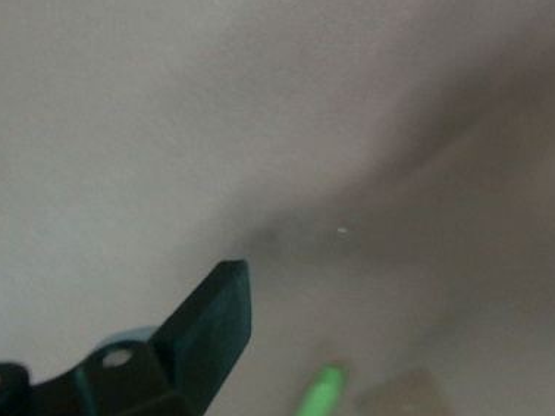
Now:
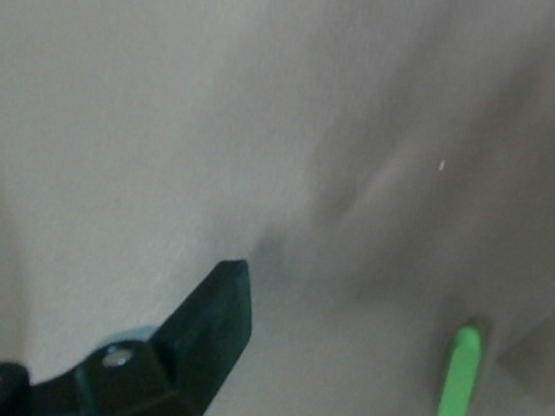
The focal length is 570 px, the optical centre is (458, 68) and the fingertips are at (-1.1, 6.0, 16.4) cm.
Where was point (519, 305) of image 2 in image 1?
[382, 352]
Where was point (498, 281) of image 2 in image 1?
[367, 335]
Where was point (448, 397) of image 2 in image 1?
out of view
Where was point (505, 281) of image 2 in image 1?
[374, 337]
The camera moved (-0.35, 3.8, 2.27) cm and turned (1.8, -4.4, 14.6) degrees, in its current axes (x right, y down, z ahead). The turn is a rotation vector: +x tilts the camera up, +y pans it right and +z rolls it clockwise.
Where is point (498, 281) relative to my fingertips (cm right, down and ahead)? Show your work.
In image 1: (367, 335)
Lens distortion: small
With the camera's turn undone = (367, 335) rotated by (-1.8, 4.4, -14.6) degrees = (483, 365)
Disparity in y = 365 − 281 = 84 px
Pixels from centre = 365 − 68 = 297 px
Depth = (focal length × move down − pixels from centre × move ahead) ÷ disparity = (570 × 3.8 − 297 × 2.27) ÷ 84 = (2166 − 674.19) ÷ 84 = 1491.81 ÷ 84 = 17.8 cm
Right of the camera = (x − centre x) × depth ÷ focal length = (498 − 458) × 17.8 ÷ 570 = 1.2 cm
Down from the camera = (y − centre y) × depth ÷ focal length = (281 − 68) × 17.8 ÷ 570 = 6.7 cm
Offset = (right, down, depth) − fingertips = (1.2, 6.7, 17.8) − (-1.1, 6.0, 16.4) = (2.3, 0.7, 1.4) cm
Between the fingers? maybe
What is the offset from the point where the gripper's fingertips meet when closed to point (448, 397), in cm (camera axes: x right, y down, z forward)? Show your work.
In image 1: out of view, so can't triangulate
Estimated depth ≈ 17.4 cm
Right of the camera = (x − centre x) × depth ÷ focal length = (448 − 458) × 17.4 ÷ 570 = -0.3 cm
Down from the camera = (y − centre y) × depth ÷ focal length = (397 − 68) × 17.4 ÷ 570 = 10.0 cm
Offset = (right, down, depth) − fingertips = (-0.3, 10.0, 17.4) − (-1.1, 6.0, 16.4) = (0.8, 4.0, 1.0) cm
Between the fingers? no
